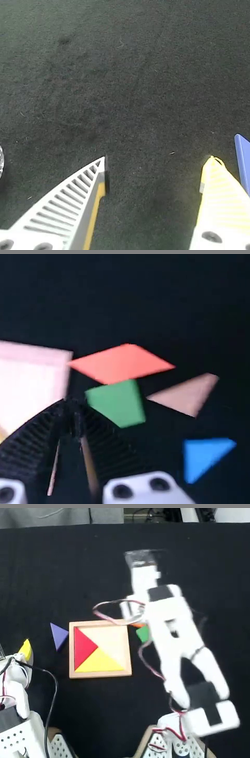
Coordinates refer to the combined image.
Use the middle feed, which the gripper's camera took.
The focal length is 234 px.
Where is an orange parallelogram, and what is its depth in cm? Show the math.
Location: (121, 362)
Edge pixels: (117, 346), (125, 379)
Apparent size = sqrt((125 - 117)^2 + (379 - 346)^2) = 34 px
Actual size ≈ 2.6 cm
Depth = focal length * actual size / apparent size = 234 * 2.6 / 34 = 17.9 cm
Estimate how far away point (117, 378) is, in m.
0.180
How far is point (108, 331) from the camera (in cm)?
17.7
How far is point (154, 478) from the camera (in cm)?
7.9
